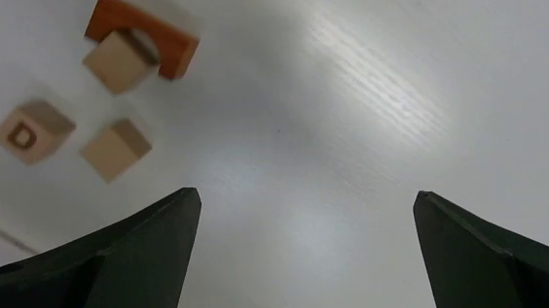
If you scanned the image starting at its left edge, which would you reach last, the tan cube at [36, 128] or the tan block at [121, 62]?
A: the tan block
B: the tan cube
A

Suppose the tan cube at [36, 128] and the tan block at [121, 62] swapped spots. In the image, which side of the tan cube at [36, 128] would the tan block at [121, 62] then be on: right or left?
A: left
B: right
A

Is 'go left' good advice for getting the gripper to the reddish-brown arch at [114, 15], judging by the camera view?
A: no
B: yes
B

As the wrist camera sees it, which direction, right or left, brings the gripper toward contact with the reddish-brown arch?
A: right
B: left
B

